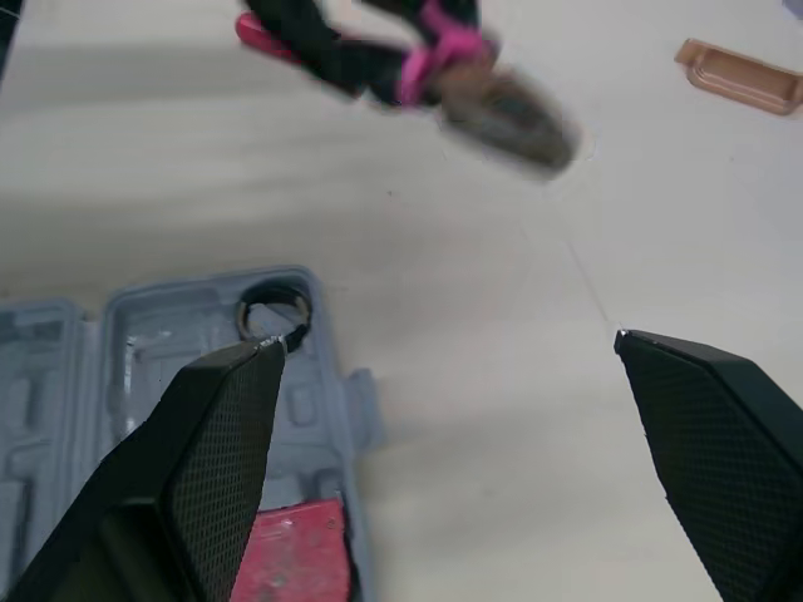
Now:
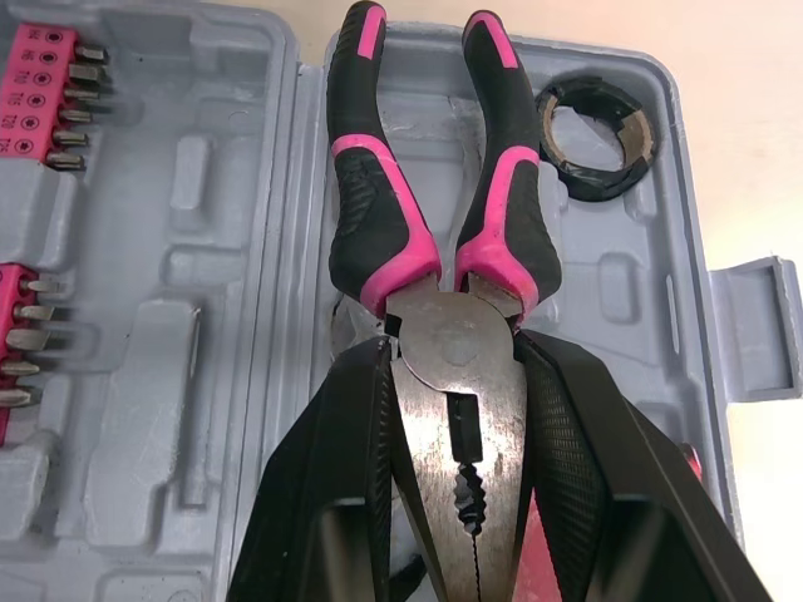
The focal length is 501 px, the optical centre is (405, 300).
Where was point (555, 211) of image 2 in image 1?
hidden
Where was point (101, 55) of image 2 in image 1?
out of view
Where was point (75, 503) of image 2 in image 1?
out of view
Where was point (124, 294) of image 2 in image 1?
out of view
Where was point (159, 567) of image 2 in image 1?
out of view
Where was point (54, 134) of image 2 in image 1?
out of view
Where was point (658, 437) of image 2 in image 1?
on the gripper
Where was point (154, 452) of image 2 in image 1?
out of view
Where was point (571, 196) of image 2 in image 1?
hidden
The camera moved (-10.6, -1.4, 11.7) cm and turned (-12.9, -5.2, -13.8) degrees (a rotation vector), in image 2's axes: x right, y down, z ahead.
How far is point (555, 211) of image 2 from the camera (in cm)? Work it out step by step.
Match in image 1: hidden, so can't triangulate
Estimated depth ≈ 15.5 cm
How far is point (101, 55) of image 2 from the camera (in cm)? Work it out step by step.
Match in image 1: out of view, so can't triangulate
Estimated depth ≈ 15.4 cm
